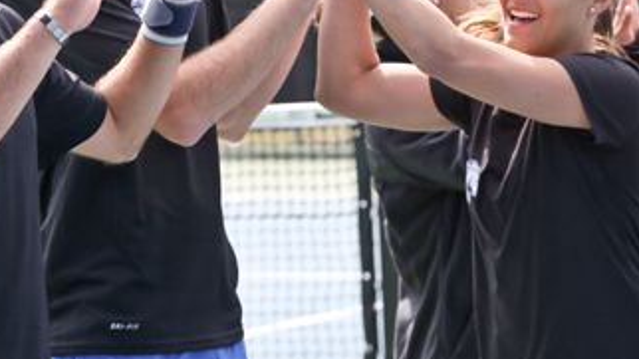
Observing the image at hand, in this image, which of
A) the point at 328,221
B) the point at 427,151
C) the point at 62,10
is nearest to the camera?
the point at 62,10

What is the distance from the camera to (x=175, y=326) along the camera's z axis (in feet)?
27.7

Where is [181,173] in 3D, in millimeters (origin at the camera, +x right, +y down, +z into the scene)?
(-254, -11, 8420)

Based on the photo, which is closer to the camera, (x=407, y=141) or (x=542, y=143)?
(x=542, y=143)

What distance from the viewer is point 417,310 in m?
10.5

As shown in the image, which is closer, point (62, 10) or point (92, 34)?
point (62, 10)

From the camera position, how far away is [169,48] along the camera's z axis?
7685 mm

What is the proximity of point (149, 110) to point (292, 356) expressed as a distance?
1267cm

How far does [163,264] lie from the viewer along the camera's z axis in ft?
27.6

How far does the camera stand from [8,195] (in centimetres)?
713

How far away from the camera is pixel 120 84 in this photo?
25.5ft

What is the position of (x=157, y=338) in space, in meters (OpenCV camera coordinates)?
(-0.30, 0.29, 8.40)

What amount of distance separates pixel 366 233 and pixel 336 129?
16527 millimetres

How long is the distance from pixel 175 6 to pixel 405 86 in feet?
4.12

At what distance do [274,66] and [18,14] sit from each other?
61 cm

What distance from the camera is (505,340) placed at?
8.20 m

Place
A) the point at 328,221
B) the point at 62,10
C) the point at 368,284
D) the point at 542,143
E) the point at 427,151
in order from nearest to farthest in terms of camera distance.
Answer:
the point at 62,10 < the point at 542,143 < the point at 427,151 < the point at 368,284 < the point at 328,221

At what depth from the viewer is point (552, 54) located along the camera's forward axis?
8394 millimetres

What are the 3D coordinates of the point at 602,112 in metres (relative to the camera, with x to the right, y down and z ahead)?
(0.50, -0.12, 8.05)

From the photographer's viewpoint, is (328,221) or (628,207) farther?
(328,221)

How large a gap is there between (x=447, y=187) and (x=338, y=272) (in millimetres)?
14715

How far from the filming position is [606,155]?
815cm

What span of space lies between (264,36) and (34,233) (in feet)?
2.73
